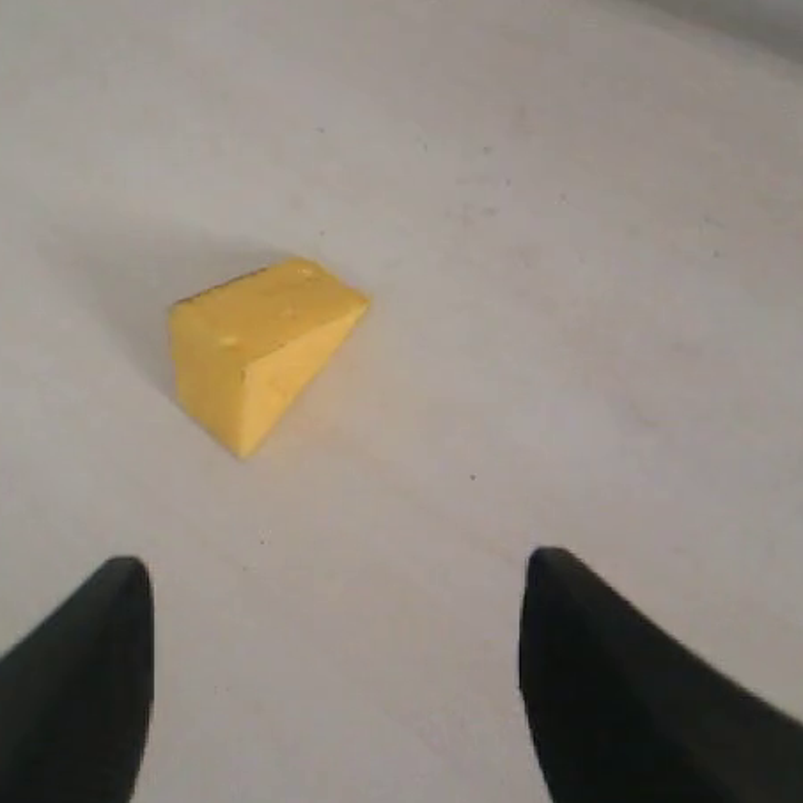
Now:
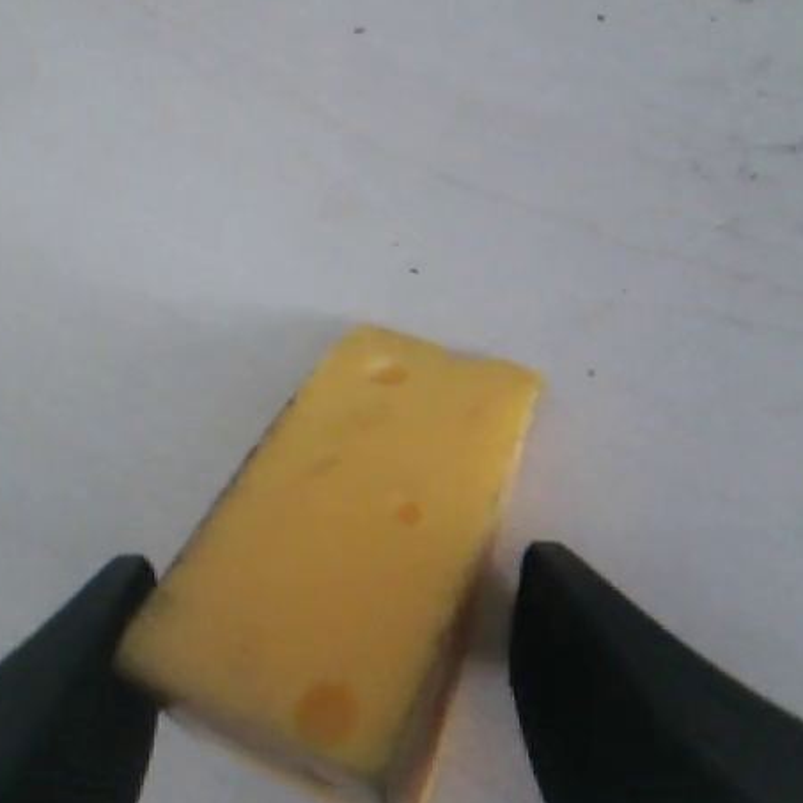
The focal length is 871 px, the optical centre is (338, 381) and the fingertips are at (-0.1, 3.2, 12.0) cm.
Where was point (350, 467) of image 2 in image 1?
[278, 296]
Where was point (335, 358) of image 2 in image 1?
[287, 264]
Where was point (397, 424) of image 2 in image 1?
[304, 291]
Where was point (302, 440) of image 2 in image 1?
[263, 282]
